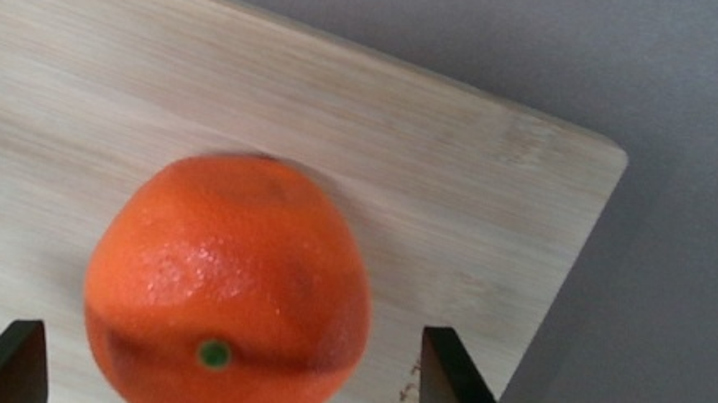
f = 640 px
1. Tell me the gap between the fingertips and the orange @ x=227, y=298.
About 27 mm.
